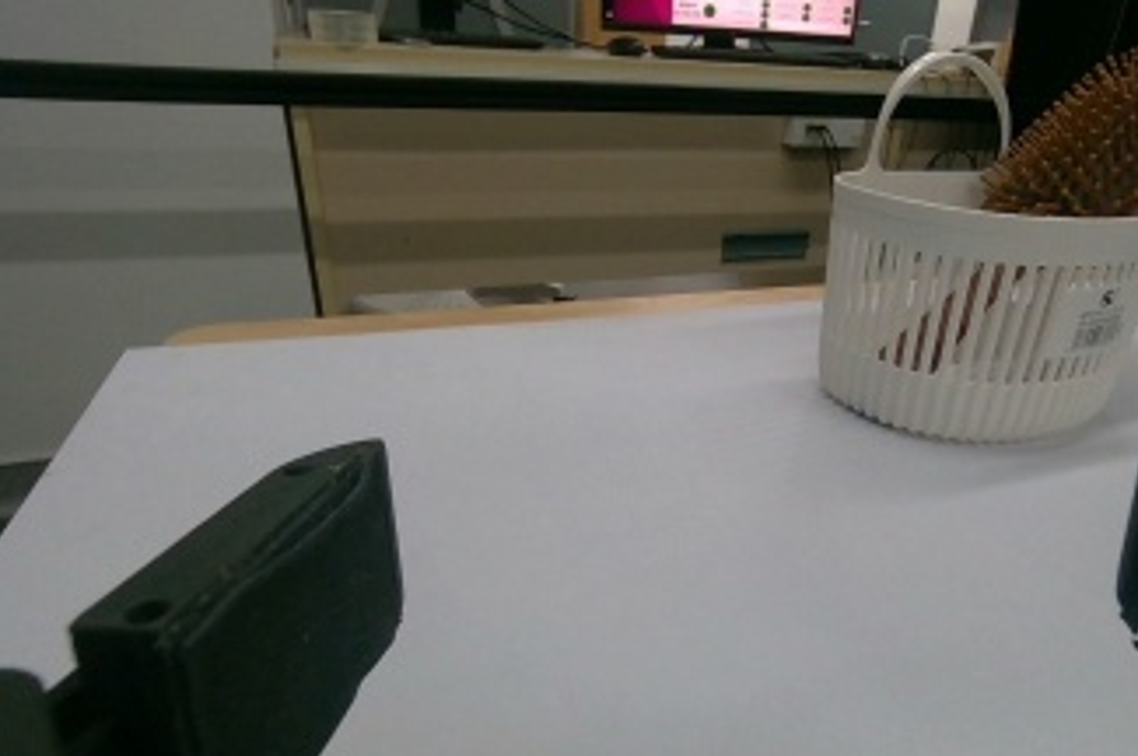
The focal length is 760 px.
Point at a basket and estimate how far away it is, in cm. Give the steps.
Location: (982, 306)
Edge pixels: (833, 203), (1137, 320)
Size in pixels = √((1137 - 833)² + (320 - 203)²) = 326 px
Actual size ≈ 14.1 cm
Depth = focal length × actual size / size in pixels = 760 × 14.1 / 326 = 32.9 cm
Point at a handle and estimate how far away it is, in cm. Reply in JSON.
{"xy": [940, 61], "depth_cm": 36.0}
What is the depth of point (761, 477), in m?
0.303
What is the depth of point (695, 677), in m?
0.205
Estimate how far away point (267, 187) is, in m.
1.243
